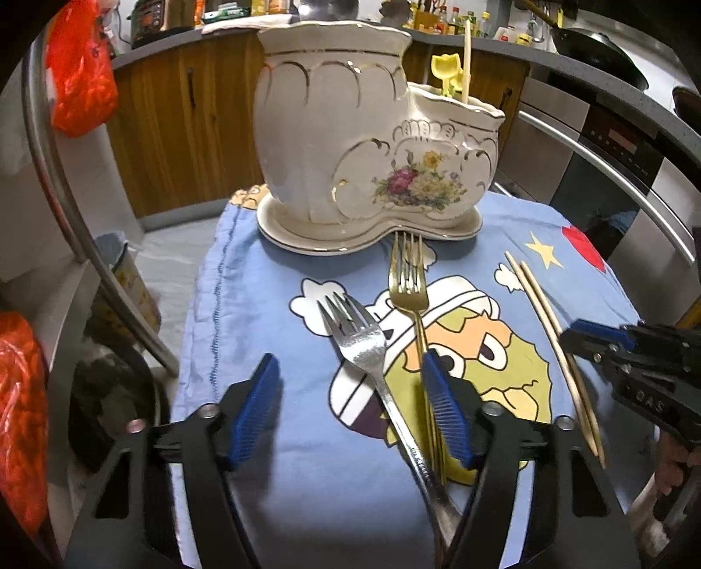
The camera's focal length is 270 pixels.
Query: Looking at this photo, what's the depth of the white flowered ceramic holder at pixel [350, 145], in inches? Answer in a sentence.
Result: The z-distance from the camera to the white flowered ceramic holder at pixel [350, 145] is 4.6 inches.
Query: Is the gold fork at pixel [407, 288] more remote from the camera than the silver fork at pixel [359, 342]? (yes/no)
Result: yes
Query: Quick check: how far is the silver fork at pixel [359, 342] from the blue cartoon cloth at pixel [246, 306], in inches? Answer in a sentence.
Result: distance from the silver fork at pixel [359, 342] to the blue cartoon cloth at pixel [246, 306] is roughly 2.9 inches
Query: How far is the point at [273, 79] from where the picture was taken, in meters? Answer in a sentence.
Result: The point at [273, 79] sits 0.099 meters from the camera.
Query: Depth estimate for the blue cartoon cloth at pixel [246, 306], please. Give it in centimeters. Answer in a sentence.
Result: Along the camera's viewing axis, the blue cartoon cloth at pixel [246, 306] is 15.5 centimeters out.
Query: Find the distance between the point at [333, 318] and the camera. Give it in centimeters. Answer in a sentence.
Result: The z-distance from the camera to the point at [333, 318] is 15.5 centimeters.
